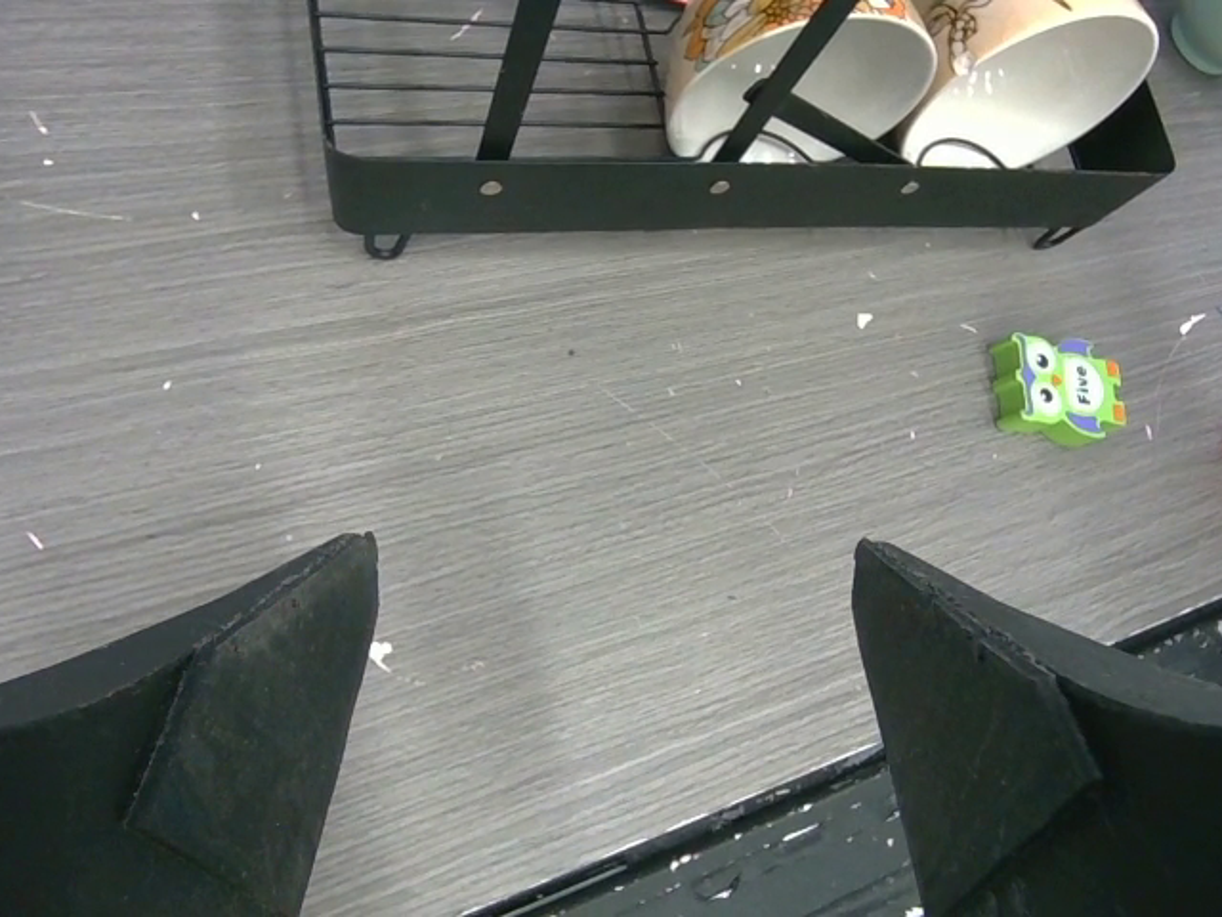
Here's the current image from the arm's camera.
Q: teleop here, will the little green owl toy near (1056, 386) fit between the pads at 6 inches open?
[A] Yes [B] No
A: A
